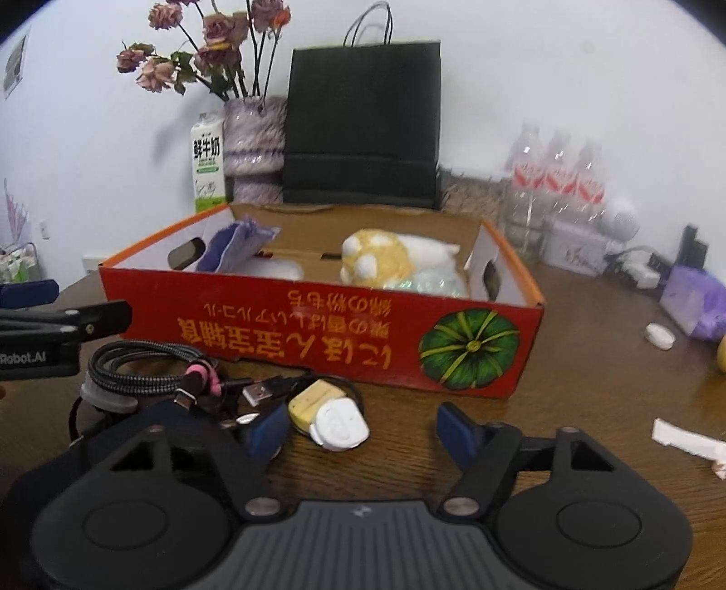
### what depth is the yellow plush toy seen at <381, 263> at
About 10.7 in.

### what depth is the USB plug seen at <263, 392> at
About 7.2 in.

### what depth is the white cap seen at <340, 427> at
About 6.8 in.

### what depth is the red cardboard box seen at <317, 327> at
About 7.9 in.

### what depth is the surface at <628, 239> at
About 18.4 in.

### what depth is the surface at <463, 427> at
About 4.2 in.

